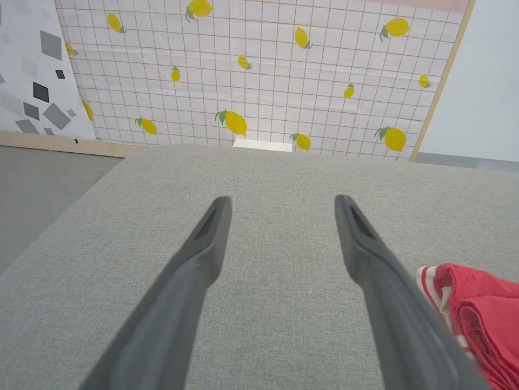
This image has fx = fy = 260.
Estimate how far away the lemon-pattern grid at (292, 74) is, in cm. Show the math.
Physical span ≈ 126.8 cm
Endpoints: (71, 62), (439, 83)
Span in the image = sqrt((439 - 71)^2 + (83 - 62)^2) = 369 px
Distance = focal length * physical span / span in the image = 260 * 126.8 / 369 = 89.3 cm
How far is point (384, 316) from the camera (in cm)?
6.4
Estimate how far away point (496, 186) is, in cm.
42.9
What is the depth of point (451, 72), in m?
0.998
